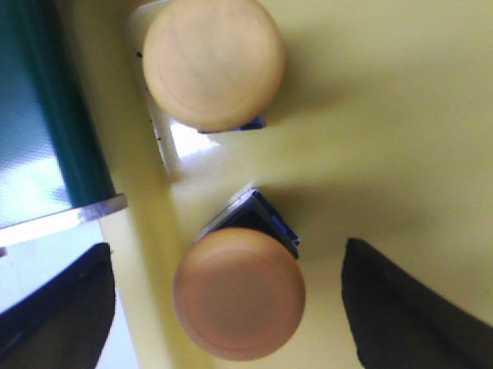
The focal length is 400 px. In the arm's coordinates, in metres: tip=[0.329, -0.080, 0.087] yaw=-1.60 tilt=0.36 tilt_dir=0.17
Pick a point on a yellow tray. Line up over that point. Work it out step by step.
Yellow tray: at (373, 151)
Where the gripper would land: (238, 273)
Gap right in the image ≈ 0.058 m
Gap up in the image ≈ 0.036 m
Image right, in the arm's axes = (cos(yaw), sin(yaw)) = (cos(-1.60), sin(-1.60)) = (-0.029, -1.000)
Image up, in the arm's axes = (-sin(yaw), cos(yaw)) = (1.000, -0.029)
Move = gap right · image right + gap up · image up = 0.058 · (-0.029, -1.000) + 0.036 · (1.000, -0.029) = (0.034, -0.059) m
Target = tip + move = (0.329, -0.080) + (0.034, -0.059) = (0.363, -0.139) m
Length of the move = √(0.034² + (-0.059)²) = 0.068 m
Lined up to begin with (within 0.02 m)? 0.068 ≥ 0.02, so no
